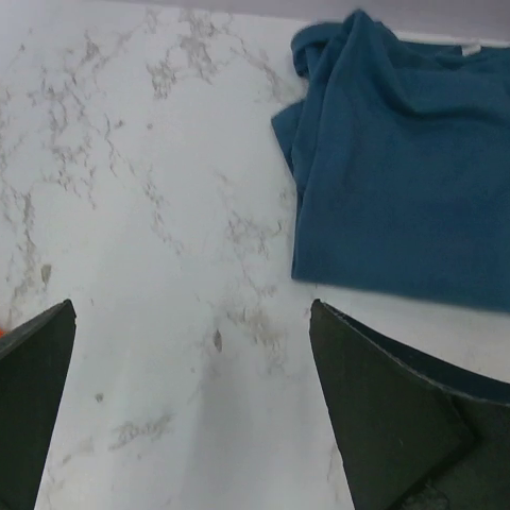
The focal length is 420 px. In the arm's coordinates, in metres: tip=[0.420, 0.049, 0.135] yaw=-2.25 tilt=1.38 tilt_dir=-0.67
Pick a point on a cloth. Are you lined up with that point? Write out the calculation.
Cloth: pixel (409, 146)
Going straight down, the gripper lands at: (194, 388)
Error right in the picture ≈ 0.163 m
Error up in the picture ≈ 0.172 m
Picture right, in the arm's axes = (cos(yaw), sin(yaw)) = (cos(-2.25), sin(-2.25)) = (-0.628, -0.778)
Picture up, in the arm's axes = (-sin(yaw), cos(yaw)) = (0.778, -0.628)
Move = error right * picture right + error up * picture up = 0.163 * (-0.628, -0.778) + 0.172 * (0.778, -0.628) = (0.031, -0.235) m
Target = tip + move = (0.420, 0.049) + (0.031, -0.235) = (0.451, -0.186) m
Length of the move = sqrt(0.031^2 + (-0.235)^2) = 0.237 m
Lined up (within 0.02 m)? 0.237 >= 0.02, so no
